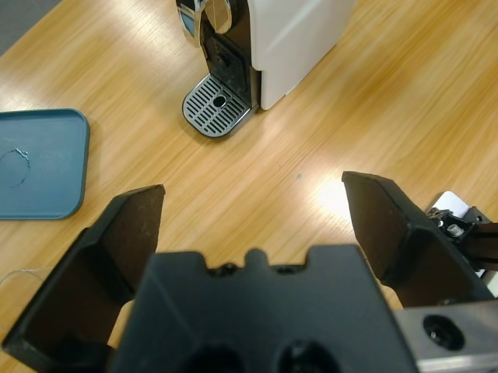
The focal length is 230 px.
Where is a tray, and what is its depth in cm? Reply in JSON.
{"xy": [40, 163], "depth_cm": 34.8}
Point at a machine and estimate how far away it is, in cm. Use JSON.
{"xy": [264, 40], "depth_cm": 21.6}
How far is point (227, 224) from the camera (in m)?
0.336
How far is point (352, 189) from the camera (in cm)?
11.5
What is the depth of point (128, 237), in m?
0.090
